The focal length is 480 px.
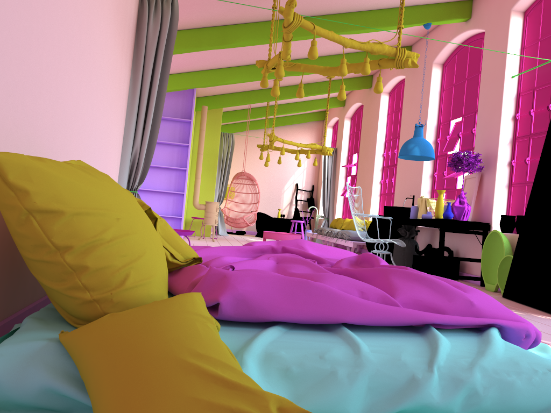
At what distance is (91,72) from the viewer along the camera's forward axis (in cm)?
306

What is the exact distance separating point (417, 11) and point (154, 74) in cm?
427

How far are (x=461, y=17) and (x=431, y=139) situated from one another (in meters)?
1.99

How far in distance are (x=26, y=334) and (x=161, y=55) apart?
145 inches

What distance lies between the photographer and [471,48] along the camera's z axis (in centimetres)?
740

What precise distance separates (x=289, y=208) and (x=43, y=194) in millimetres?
13674

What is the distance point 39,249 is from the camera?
4.87 feet

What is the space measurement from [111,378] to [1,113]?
1.15m

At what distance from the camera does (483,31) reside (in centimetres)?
707

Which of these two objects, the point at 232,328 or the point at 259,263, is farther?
the point at 259,263

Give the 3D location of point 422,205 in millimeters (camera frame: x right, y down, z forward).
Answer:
(2181, -94, 7098)

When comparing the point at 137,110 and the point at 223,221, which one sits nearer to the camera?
the point at 137,110

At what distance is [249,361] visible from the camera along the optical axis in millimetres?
1476

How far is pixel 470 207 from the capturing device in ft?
20.5

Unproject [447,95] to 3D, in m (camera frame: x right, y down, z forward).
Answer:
(2.89, -1.94, 7.99)

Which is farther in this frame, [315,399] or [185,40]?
[185,40]

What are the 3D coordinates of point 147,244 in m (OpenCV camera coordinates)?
(-0.46, 0.12, 1.72)

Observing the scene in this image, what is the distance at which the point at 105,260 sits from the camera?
154cm

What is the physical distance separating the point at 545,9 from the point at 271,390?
6.27 m

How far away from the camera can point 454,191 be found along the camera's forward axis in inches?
296

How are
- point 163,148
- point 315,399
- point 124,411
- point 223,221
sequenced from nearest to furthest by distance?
point 124,411
point 315,399
point 163,148
point 223,221

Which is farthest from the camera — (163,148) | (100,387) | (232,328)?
(163,148)

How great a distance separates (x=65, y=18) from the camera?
243cm
